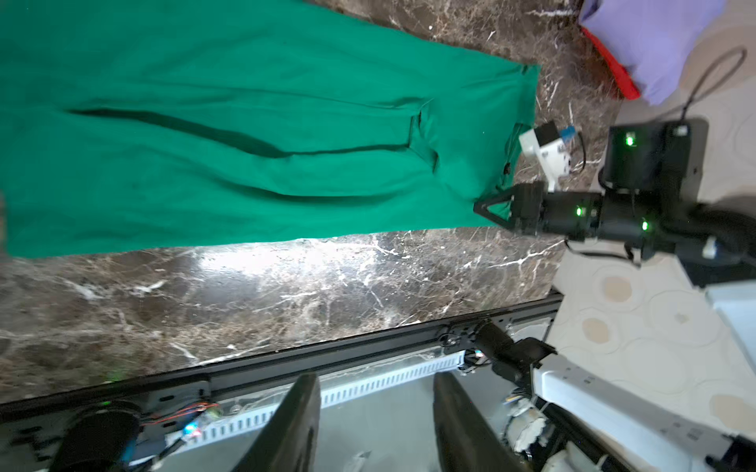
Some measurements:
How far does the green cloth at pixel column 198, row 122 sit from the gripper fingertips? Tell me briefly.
Estimated at 0.277 m.
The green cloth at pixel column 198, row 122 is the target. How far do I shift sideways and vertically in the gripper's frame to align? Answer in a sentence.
It's 0.169 m to the left and 0.065 m up.
